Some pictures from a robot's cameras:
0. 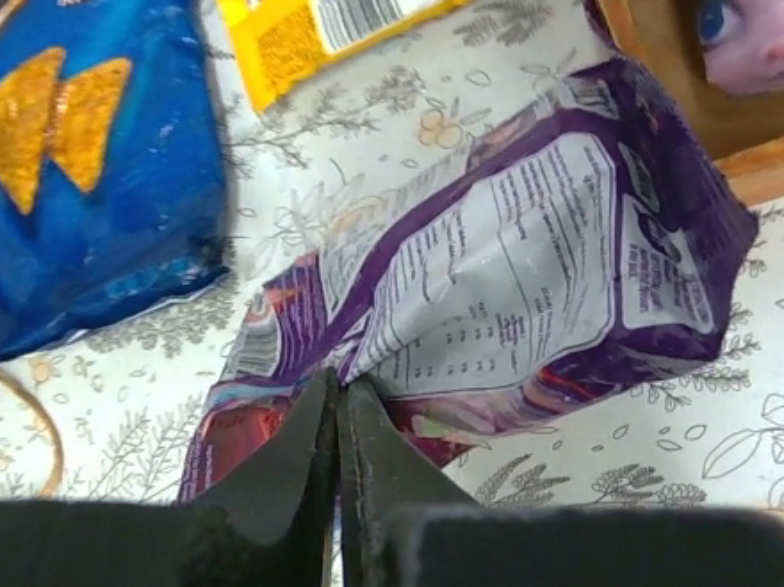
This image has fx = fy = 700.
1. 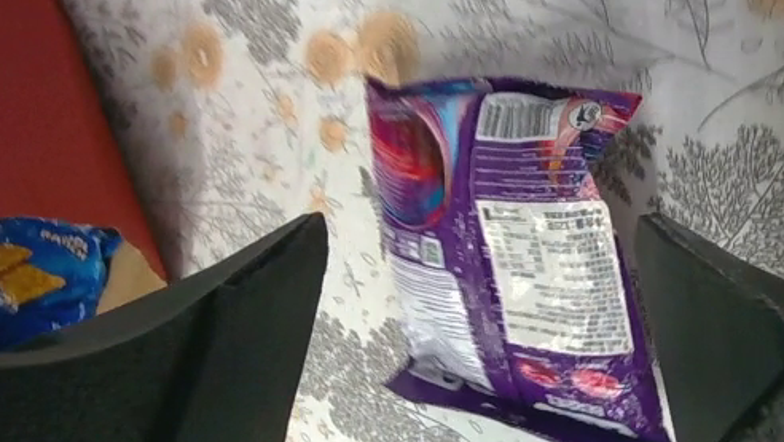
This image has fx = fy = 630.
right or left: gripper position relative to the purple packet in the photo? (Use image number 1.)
Left
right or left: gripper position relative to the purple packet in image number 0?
Left
